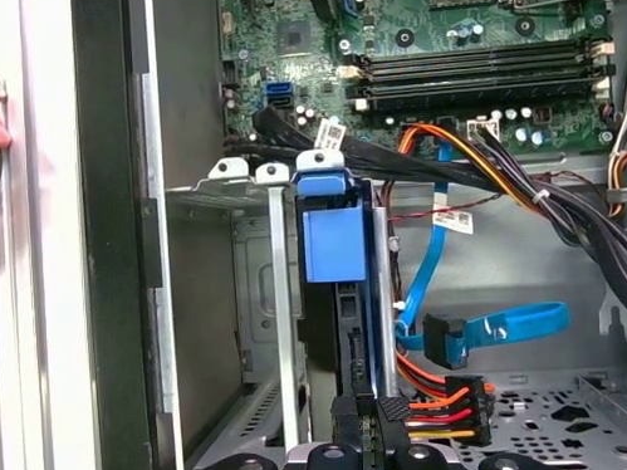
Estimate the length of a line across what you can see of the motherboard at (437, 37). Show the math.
Real span ≈ 24.2 cm
Opposite edges: (221, 37), (607, 37)
Span in pixels = 607 − 221 = 386 px
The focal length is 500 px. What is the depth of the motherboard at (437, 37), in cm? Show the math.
Distance from the camera = focal length × real span ÷ span in pixels = 500 × 24.2 ÷ 386 = 31.3 cm
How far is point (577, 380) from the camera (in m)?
0.316
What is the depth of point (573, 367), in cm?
32.7
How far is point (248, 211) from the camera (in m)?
0.336
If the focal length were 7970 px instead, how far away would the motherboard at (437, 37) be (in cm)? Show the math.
Distance from the camera = focal length × real span ÷ span in pixels = 7970 × 24.2 ÷ 386 = 499.7 cm
